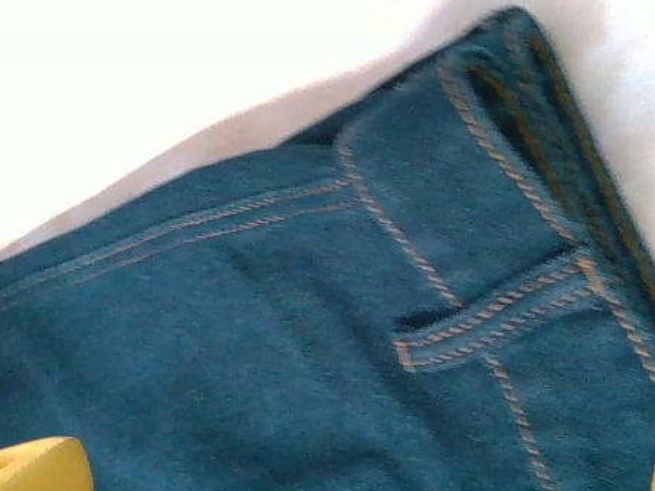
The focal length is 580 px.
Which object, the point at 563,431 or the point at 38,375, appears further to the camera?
the point at 38,375

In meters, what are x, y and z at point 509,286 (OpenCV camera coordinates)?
(0.050, 0.011, 0.157)

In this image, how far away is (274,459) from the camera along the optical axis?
0.728 feet

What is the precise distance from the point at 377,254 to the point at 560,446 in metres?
0.078

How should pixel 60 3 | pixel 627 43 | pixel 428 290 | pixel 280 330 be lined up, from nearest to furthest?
pixel 627 43 → pixel 428 290 → pixel 280 330 → pixel 60 3

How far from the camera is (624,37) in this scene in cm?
14.1

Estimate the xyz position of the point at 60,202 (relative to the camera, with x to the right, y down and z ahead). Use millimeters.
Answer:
(-128, -20, 285)

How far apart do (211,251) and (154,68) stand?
3.14 inches

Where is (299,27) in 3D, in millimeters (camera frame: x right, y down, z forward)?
(-9, -74, 195)

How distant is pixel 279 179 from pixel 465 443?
105 millimetres

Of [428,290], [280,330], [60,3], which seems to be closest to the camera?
[428,290]

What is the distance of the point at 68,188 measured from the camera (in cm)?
28.1

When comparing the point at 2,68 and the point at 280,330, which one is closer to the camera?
the point at 280,330

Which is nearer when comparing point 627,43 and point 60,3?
point 627,43

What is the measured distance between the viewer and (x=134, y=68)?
0.798 feet

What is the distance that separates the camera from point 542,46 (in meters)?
0.148

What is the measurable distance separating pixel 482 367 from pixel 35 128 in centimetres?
24.0

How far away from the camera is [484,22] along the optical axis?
0.512 feet

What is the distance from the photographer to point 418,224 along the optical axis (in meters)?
0.169

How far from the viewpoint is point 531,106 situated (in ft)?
0.486

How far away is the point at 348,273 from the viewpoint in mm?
191

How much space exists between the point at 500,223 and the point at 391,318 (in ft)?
0.163

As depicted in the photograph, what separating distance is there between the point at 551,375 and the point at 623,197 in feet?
0.174
